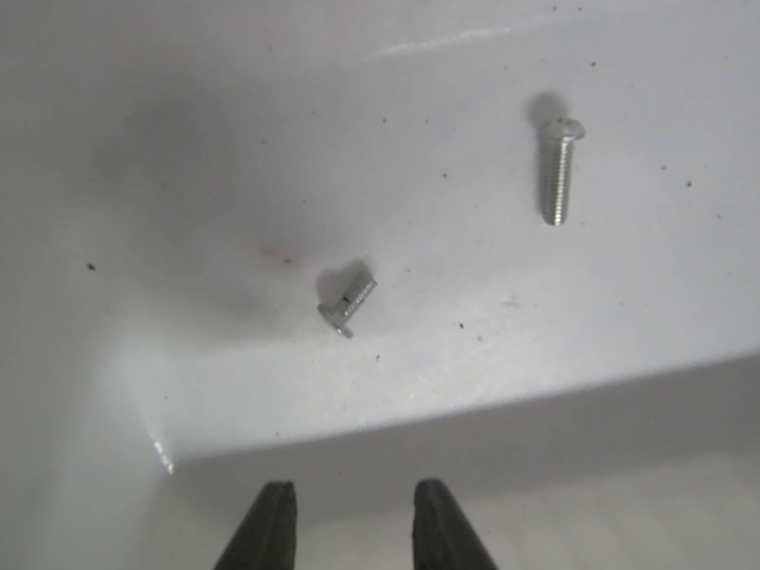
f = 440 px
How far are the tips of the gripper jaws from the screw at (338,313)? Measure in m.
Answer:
The fingertips are 0.041 m from the screw at (338,313).
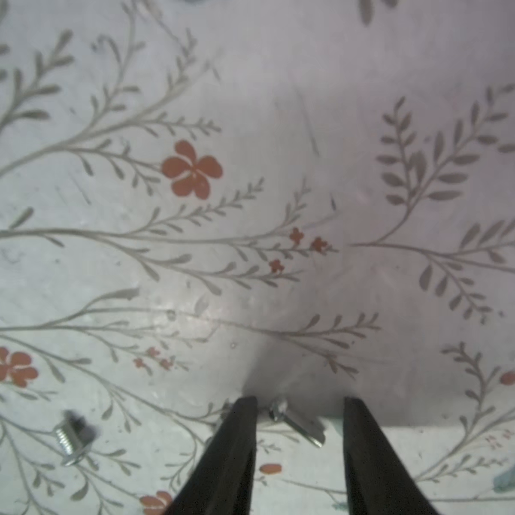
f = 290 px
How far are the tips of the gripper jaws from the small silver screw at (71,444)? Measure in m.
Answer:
The fingertips are 0.079 m from the small silver screw at (71,444).
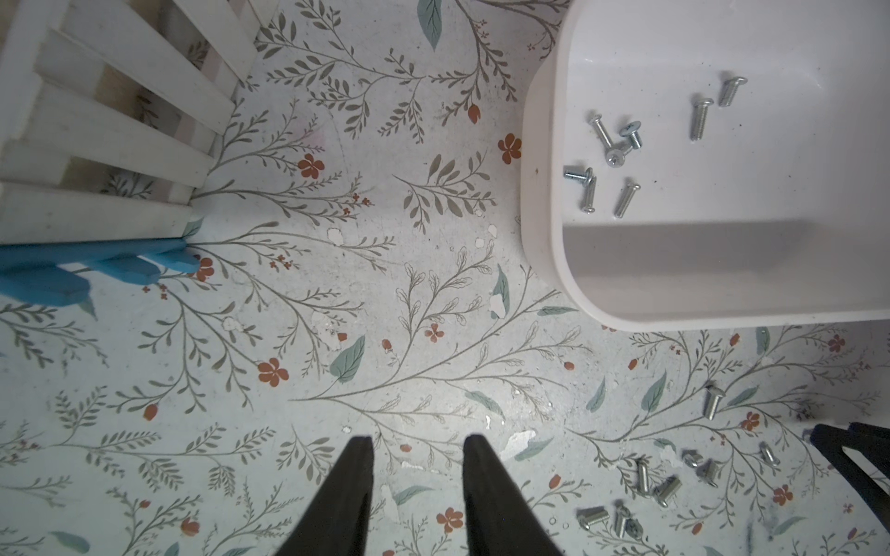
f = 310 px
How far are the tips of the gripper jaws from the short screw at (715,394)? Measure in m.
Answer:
The fingertips are 0.258 m from the short screw at (715,394).
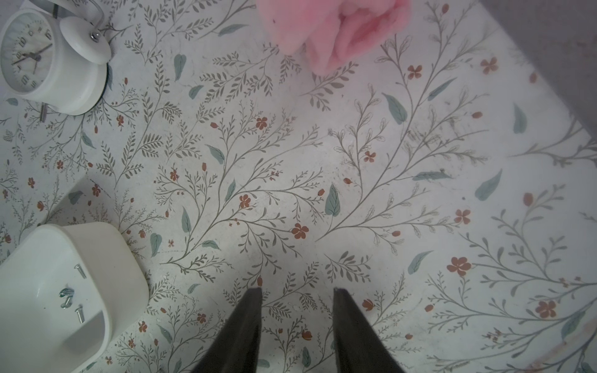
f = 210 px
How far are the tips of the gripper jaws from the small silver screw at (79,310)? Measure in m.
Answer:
The fingertips are 0.437 m from the small silver screw at (79,310).
